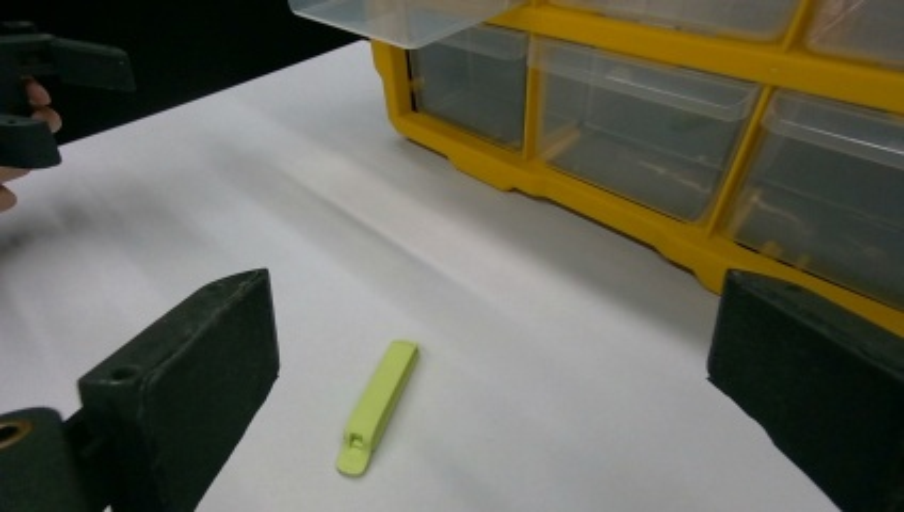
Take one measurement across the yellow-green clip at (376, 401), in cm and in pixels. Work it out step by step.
Actual size ~ 6.3 cm
Opposite edges: (344, 474), (404, 342)
Size in pixels = sqrt((404 - 344)**2 + (474 - 342)**2) = 145 px
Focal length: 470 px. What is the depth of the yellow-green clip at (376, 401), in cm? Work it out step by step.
Depth = focal length * actual size / size in pixels = 470 * 6.3 / 145 = 20.4 cm
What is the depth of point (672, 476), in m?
0.180
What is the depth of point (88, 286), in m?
0.285
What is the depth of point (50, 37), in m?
0.279
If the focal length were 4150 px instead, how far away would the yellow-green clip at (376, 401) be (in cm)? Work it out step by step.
Depth = focal length * actual size / size in pixels = 4150 * 6.3 / 145 = 180.3 cm
